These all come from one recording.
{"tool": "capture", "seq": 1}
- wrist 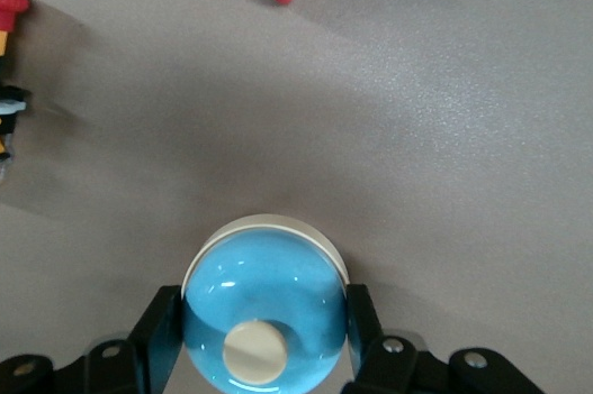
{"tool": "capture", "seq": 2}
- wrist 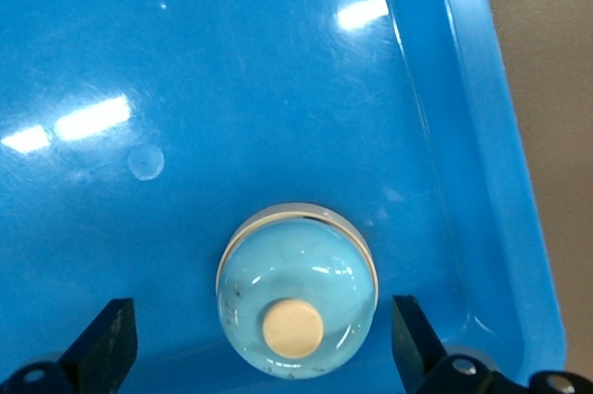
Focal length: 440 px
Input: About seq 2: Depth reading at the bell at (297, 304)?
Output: 14.7 centimeters.
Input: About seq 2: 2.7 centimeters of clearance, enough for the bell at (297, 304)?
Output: No.
